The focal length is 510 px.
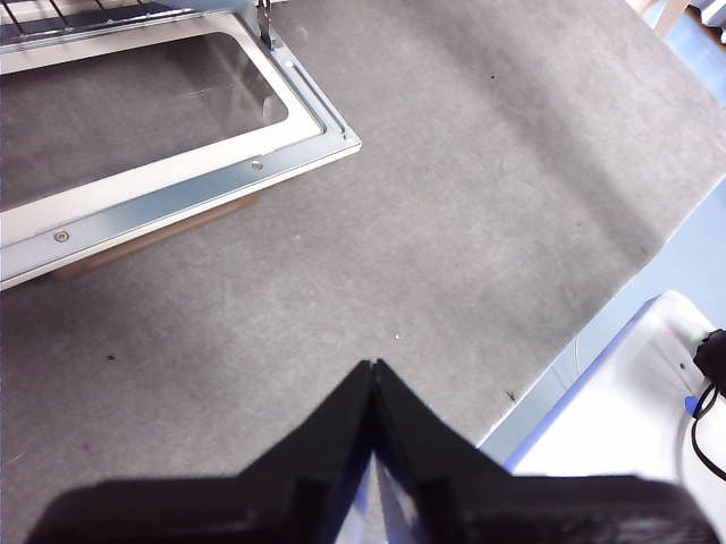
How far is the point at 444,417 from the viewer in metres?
0.361

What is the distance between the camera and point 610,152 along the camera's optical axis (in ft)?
1.903

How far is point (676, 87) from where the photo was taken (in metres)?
0.706

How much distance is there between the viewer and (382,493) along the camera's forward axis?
0.109 m

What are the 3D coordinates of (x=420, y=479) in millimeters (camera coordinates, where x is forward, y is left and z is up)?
(75, -7, -30)

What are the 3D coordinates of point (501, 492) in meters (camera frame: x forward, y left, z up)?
(0.055, -0.014, -0.023)

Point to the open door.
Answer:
(171, 149)

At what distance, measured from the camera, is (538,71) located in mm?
596

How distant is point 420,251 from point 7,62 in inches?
11.86

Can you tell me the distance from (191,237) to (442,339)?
195 mm

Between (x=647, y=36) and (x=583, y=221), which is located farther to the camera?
(x=647, y=36)

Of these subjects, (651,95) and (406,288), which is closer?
(406,288)

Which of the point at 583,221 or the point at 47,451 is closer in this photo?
the point at 47,451

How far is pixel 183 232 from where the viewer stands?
0.348 metres

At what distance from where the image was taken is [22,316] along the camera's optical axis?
0.290 m

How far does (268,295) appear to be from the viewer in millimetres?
351

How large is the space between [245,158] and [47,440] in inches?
7.78

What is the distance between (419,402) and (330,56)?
0.439 meters
